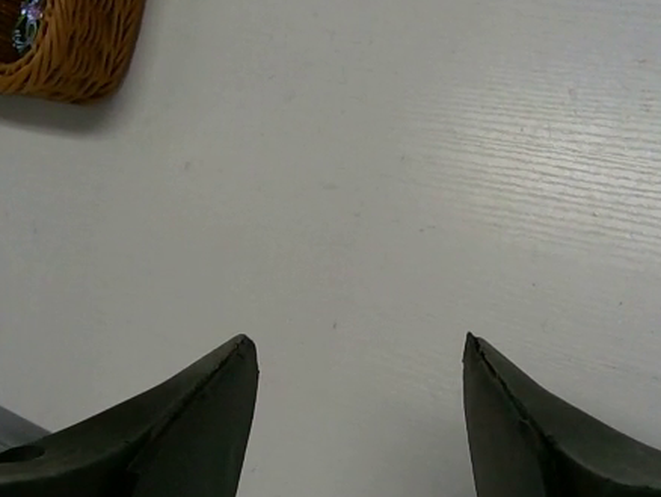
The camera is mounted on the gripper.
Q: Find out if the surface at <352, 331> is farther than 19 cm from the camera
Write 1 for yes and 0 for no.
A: 1
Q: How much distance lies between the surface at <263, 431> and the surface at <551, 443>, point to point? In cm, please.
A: 28.6
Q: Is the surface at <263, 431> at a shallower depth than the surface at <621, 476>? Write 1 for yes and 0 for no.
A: 0
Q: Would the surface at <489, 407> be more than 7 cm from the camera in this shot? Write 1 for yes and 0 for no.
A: 1
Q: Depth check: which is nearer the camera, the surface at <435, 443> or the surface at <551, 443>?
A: surface at <551, 443>
